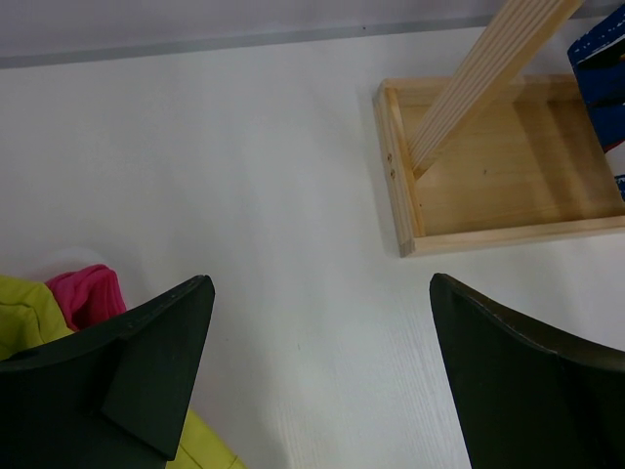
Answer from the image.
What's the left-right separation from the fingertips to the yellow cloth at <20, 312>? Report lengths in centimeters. 22.8 cm left
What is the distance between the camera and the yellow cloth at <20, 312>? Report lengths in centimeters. 28.7 cm
